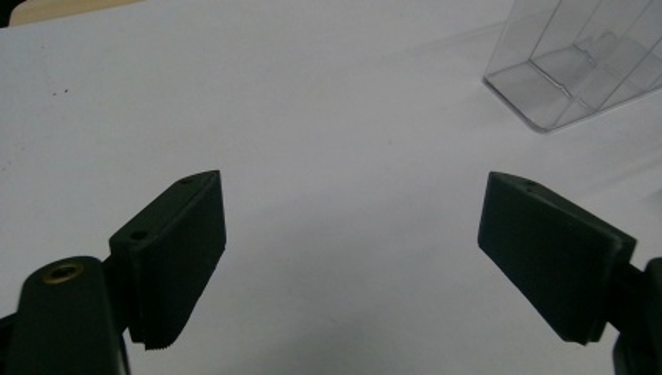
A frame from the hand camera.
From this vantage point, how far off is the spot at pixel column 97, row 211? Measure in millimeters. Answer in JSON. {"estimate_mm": 181}
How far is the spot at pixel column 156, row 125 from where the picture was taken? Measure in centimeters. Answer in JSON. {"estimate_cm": 21.5}
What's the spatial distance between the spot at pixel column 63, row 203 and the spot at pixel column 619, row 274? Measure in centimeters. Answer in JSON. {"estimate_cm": 23.5}
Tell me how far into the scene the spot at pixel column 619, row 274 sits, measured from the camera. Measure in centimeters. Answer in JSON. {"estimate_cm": 6.8}
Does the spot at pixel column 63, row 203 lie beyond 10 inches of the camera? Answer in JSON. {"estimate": false}
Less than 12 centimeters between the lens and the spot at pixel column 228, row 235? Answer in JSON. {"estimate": false}
